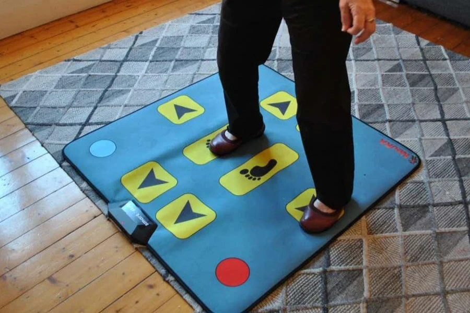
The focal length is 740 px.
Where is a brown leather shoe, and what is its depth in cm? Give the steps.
Location: (228, 144)
Opposite edges: (209, 148), (263, 132)
Size in pixels = √((263 − 209)² + (148 − 132)²) = 56 px
True size ≈ 22.6 cm
Distance from the camera = focal length × true size ÷ size in pixels = 740 × 22.6 ÷ 56 = 298.6 cm
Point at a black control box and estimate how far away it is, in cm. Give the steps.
Location: (132, 220)
Opposite edges: (109, 203), (150, 237)
Size in pixels = √((150 − 109)² + (237 − 203)²) = 53 px
True size ≈ 19.1 cm
Distance from the camera = focal length × true size ÷ size in pixels = 740 × 19.1 ÷ 53 = 266.7 cm
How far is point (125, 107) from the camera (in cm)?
321.4
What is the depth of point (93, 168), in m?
2.90
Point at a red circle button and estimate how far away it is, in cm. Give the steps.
Location: (232, 272)
Opposite edges: (215, 272), (249, 272)
Size in pixels = 249 − 215 = 34 px
True size ≈ 11.5 cm
Distance from the camera = focal length × true size ÷ size in pixels = 740 × 11.5 ÷ 34 = 250.3 cm
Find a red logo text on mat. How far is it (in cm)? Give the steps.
Location: (395, 148)
Opposite edges: (380, 140), (409, 156)
Size in pixels = √((409 − 380)² + (156 − 140)²) = 33 px
True size ≈ 13.2 cm
Distance from the camera = focal length × true size ÷ size in pixels = 740 × 13.2 ÷ 33 = 296.0 cm
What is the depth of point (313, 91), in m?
2.32
